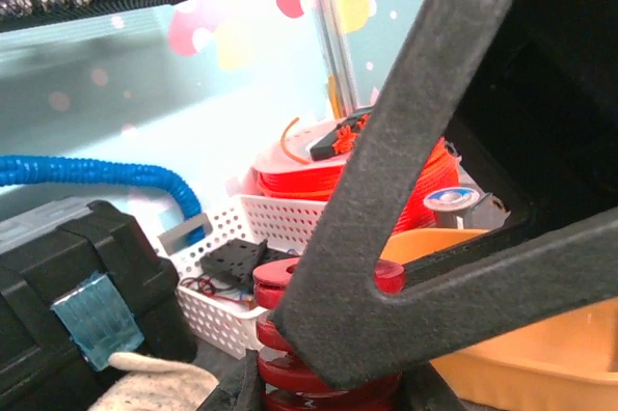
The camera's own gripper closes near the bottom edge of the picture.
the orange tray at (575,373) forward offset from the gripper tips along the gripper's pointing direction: 11 centimetres
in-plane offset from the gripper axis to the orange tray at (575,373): right: 14 centimetres and down: 9 centimetres
